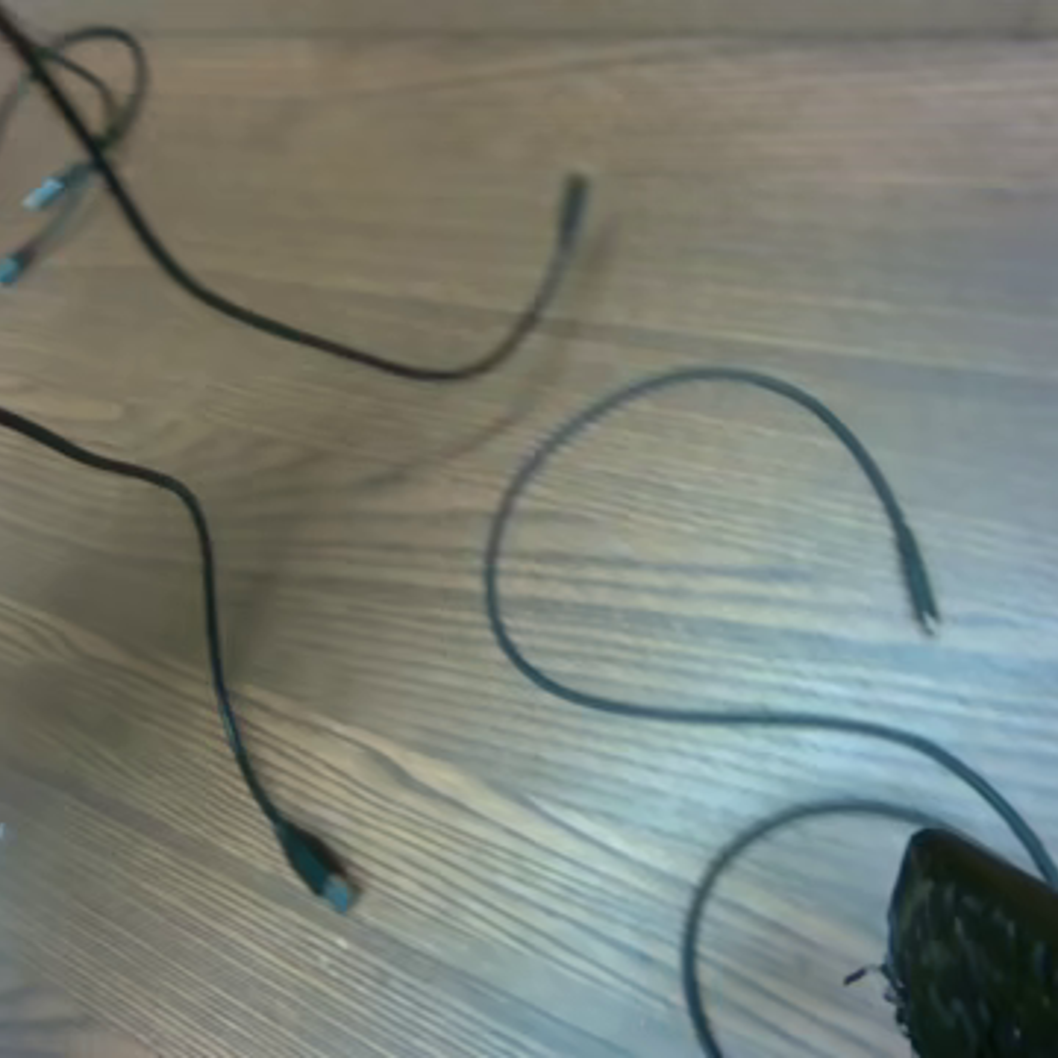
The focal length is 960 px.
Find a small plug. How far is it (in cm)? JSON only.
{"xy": [312, 856], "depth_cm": 41.4}
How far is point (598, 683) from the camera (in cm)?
39.2
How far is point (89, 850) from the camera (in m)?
0.458
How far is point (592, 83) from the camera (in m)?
0.488
